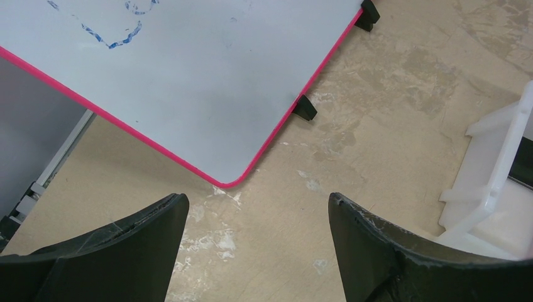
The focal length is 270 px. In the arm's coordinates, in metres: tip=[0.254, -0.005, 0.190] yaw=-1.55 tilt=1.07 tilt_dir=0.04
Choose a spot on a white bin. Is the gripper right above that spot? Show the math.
White bin: pixel (502, 215)
Going straight down, the gripper lands at: (266, 210)
Gap right in the picture ≈ 0.274 m
Gap up in the picture ≈ -0.004 m
Picture right, in the arm's axes = (cos(yaw), sin(yaw)) = (cos(-1.55), sin(-1.55)) = (0.021, -1.000)
Picture up, in the arm's axes = (-sin(yaw), cos(yaw)) = (1.000, 0.021)
Move = gap right × picture right + gap up × picture up = 0.274 × (0.021, -1.000) + (-0.004) × (1.000, 0.021) = (0.002, -0.274) m
New position = tip + move = (0.254, -0.005) + (0.002, -0.274) = (0.256, -0.279) m
Length of the move = √(0.002² + (-0.274)²) = 0.274 m
Lined up (within 0.02 m)? 0.274 ≥ 0.02, so no
